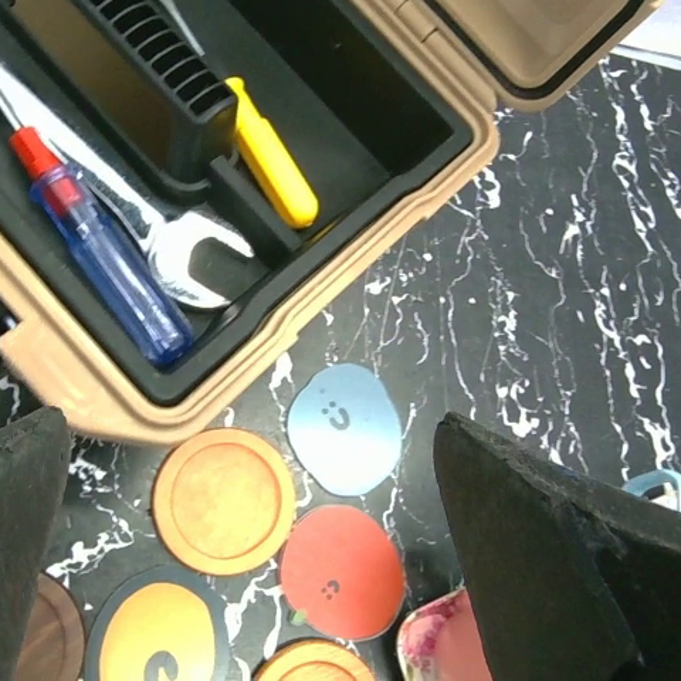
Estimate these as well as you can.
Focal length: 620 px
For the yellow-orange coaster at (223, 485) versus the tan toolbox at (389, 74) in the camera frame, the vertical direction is down.
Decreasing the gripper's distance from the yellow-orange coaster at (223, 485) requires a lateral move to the left.
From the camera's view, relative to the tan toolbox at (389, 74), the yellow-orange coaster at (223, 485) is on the left.
